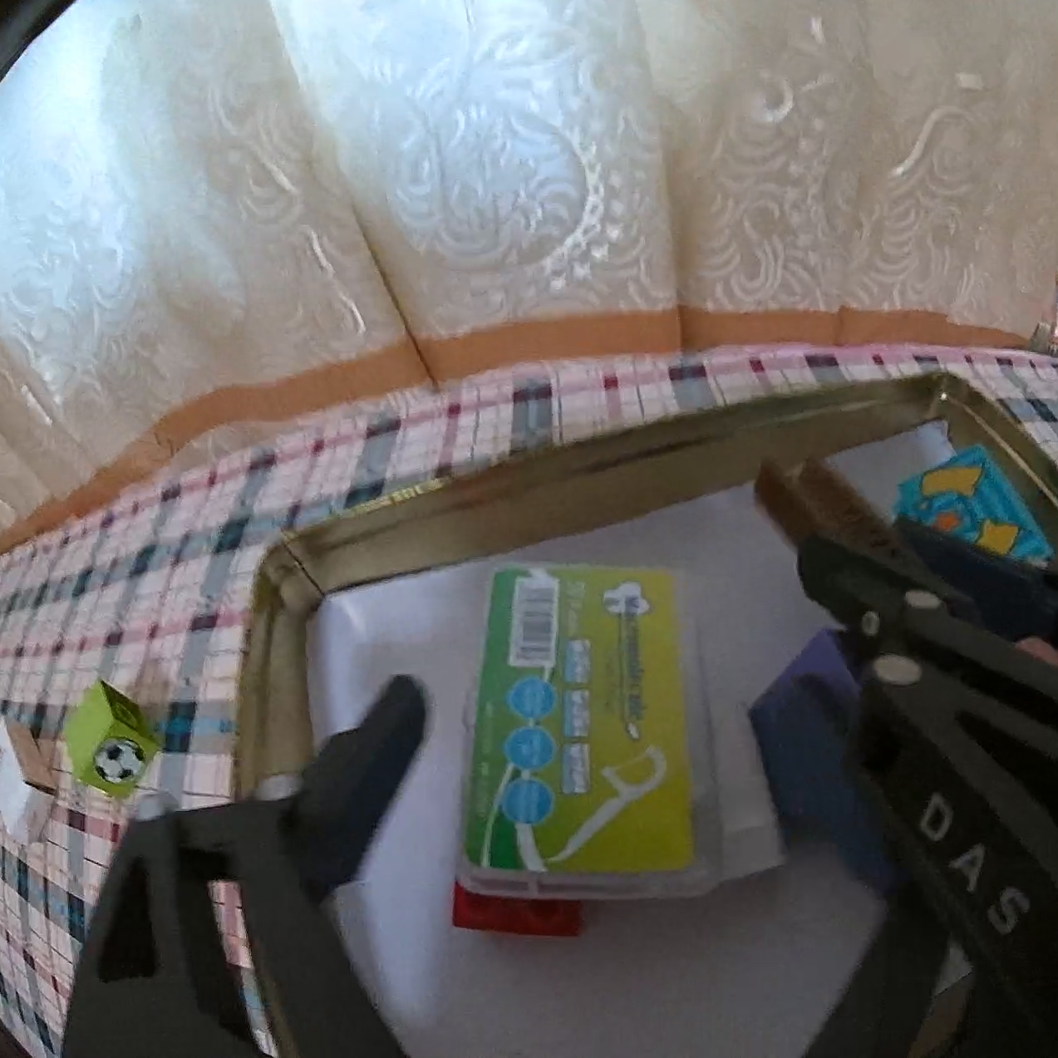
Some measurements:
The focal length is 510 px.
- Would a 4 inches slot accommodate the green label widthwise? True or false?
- true
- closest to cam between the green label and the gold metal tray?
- the green label
